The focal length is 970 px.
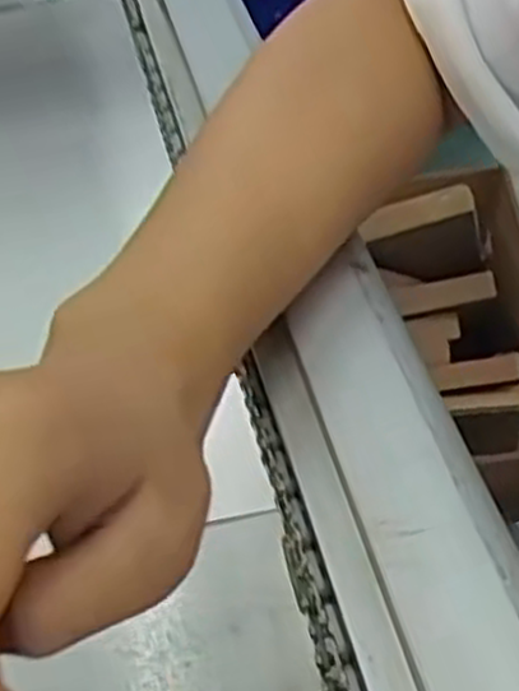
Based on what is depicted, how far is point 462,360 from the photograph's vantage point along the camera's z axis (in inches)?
39.04

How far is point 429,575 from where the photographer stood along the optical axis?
23.2 centimetres

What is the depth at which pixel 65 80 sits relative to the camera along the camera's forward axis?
72.1 cm

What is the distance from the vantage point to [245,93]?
1.108 ft

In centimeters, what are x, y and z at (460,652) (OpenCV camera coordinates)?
(4.6, 7.1, 21.6)

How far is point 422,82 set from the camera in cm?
35.1

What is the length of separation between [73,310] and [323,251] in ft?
0.298

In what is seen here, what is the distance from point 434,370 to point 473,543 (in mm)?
752

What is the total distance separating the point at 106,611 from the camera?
185 mm

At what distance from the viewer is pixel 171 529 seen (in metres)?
0.197

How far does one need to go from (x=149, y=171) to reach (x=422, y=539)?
0.606 m

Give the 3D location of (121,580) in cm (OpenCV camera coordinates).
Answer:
(-2.7, 4.6, 18.7)

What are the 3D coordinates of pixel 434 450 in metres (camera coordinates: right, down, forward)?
(0.048, 0.029, 0.264)

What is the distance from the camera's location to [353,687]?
0.747ft

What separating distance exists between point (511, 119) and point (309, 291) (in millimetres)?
95

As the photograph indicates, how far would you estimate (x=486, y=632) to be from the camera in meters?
0.219

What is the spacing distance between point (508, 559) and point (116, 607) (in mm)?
102
